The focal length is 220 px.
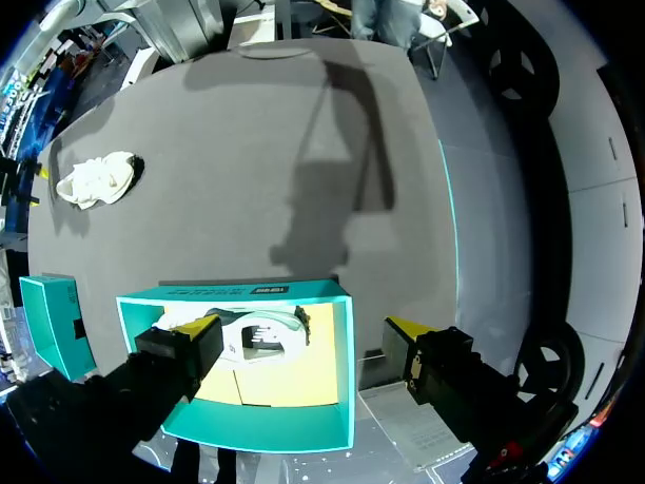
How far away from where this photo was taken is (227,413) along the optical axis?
339mm

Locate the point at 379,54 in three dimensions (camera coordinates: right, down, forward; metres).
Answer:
(0.163, -0.508, 0.432)

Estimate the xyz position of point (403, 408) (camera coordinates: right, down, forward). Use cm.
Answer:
(14.9, 30.1, 30.1)

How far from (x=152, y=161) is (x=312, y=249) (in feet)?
1.389

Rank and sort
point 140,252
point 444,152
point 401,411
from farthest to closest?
1. point 444,152
2. point 140,252
3. point 401,411

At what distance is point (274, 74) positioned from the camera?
40.7 cm

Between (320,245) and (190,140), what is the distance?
365mm

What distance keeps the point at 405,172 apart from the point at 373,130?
0.112m

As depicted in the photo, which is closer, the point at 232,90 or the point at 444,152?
the point at 232,90

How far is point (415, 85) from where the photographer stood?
1.437 ft

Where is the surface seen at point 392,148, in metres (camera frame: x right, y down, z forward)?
(0.149, -0.197, 0.426)

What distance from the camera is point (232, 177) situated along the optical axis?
39.7 cm

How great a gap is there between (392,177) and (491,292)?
63.07 inches

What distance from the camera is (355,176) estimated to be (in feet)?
1.369

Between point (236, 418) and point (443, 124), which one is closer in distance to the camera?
point (236, 418)

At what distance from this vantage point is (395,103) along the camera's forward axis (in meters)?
0.431

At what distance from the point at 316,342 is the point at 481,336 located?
1.707 metres

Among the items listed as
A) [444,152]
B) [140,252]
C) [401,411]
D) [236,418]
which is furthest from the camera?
[444,152]

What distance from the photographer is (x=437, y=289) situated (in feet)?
1.408

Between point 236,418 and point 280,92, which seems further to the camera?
point 280,92

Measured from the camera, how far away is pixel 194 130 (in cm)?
39.1

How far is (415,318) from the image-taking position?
0.423 m

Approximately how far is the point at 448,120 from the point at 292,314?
1.802 m
